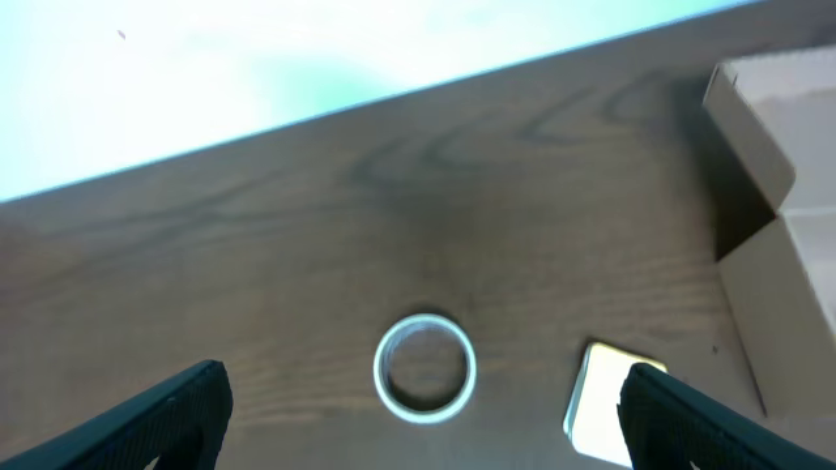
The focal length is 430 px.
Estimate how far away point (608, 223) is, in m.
0.42
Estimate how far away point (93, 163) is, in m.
0.54
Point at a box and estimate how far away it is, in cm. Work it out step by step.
Position in the image: (771, 97)
Endpoints: (770, 55), (770, 414)
Apparent size = 414 - 55 = 359 px
Physical size ≈ 29.3 cm
Distance from the camera = focal length · physical size / apparent size = 430 · 29.3 / 359 = 35.1 cm
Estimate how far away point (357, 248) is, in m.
0.46
